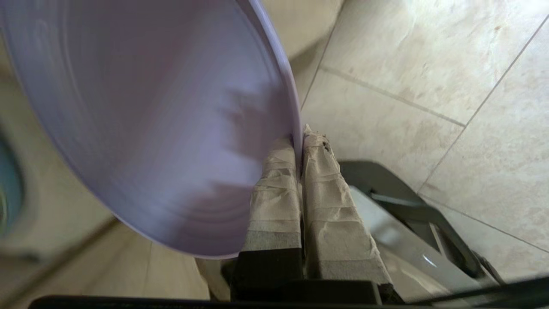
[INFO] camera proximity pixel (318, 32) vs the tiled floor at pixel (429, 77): pixel (318, 32)
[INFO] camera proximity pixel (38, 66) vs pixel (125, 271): pixel (38, 66)
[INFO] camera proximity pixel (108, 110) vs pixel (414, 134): pixel (108, 110)
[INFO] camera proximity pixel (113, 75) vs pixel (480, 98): pixel (113, 75)
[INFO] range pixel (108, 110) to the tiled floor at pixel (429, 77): 23 inches
